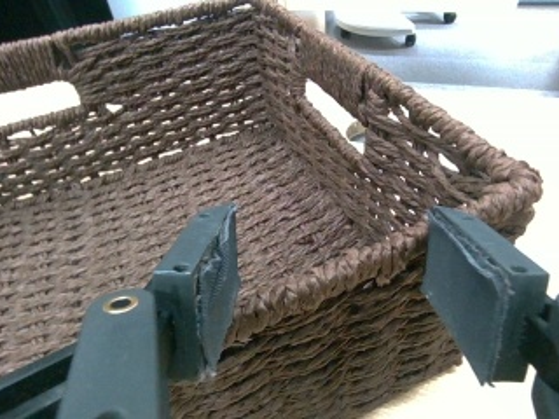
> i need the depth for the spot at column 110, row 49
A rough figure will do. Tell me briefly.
11 inches or so.
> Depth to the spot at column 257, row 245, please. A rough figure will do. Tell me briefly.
I'd estimate 10 inches.
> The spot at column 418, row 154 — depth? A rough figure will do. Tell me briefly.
I'd estimate 7 inches.
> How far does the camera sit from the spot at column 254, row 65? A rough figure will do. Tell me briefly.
Depth: 13 inches.
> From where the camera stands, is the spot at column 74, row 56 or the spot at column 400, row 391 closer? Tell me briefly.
The closer one is the spot at column 400, row 391.
